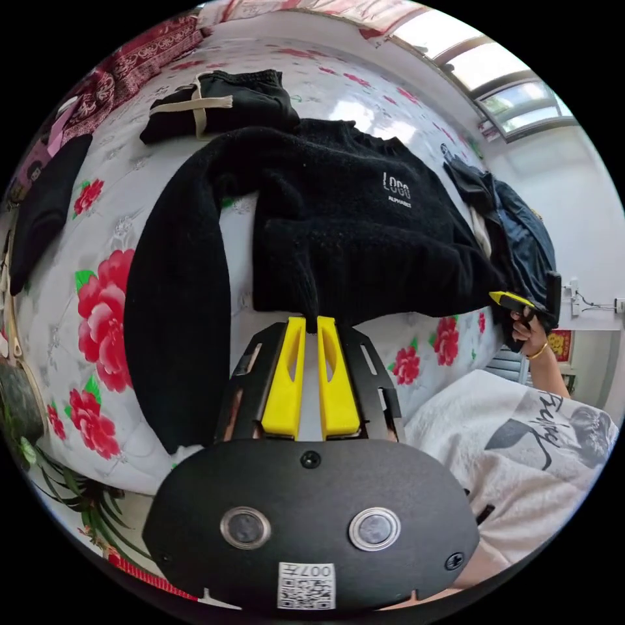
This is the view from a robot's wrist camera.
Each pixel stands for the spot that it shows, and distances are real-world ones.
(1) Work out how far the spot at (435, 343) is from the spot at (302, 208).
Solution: approximately 35.2cm
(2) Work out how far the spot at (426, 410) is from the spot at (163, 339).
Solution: approximately 42.1cm
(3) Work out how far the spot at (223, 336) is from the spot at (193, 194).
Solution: approximately 15.2cm
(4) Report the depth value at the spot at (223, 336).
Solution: approximately 18.2cm
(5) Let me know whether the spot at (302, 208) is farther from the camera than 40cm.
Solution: no
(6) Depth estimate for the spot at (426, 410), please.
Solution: approximately 28.2cm
